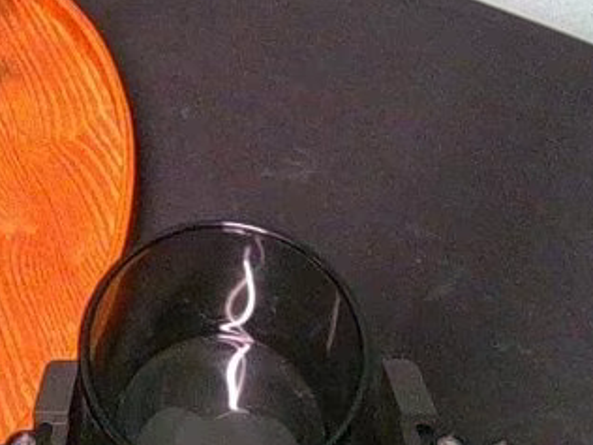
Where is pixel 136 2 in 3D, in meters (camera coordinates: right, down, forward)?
(-0.075, -0.103, 0.334)

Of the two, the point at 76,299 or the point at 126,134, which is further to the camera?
the point at 126,134

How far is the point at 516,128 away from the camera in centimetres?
30.2

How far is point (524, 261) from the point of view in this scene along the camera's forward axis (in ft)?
0.866

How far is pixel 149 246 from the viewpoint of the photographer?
183 millimetres

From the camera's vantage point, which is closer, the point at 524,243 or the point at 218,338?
the point at 218,338

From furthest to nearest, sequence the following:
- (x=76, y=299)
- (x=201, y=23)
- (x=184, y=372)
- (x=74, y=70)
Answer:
(x=201, y=23), (x=74, y=70), (x=76, y=299), (x=184, y=372)

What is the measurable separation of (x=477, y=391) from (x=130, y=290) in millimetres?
112

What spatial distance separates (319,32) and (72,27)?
0.360 ft

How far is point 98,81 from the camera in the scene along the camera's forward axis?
29.3 centimetres

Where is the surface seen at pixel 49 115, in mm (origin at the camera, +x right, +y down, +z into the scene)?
(-98, -42, 281)

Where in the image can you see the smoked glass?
(224, 346)

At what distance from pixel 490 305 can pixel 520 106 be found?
98 mm

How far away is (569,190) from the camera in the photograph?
285 millimetres

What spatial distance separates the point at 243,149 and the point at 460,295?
0.313 ft

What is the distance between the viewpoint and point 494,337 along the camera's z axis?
245 millimetres

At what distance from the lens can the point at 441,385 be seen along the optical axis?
233mm

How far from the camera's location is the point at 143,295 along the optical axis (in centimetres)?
18.8
